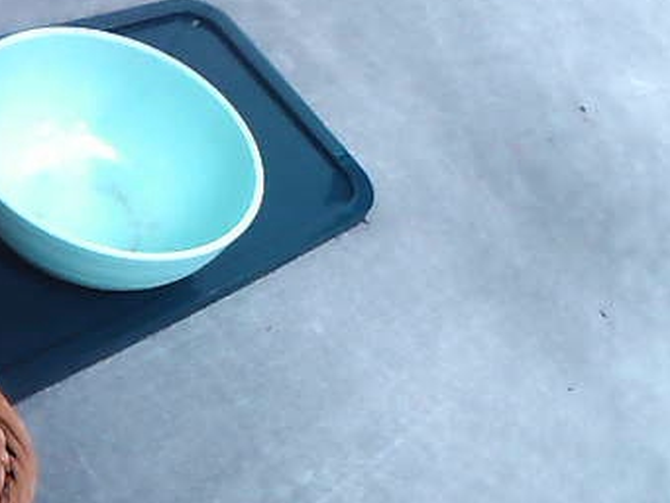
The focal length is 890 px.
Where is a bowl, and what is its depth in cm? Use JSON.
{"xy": [109, 166], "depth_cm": 42.6}
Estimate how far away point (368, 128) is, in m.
0.540
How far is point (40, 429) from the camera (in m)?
0.349
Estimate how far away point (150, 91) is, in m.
0.411
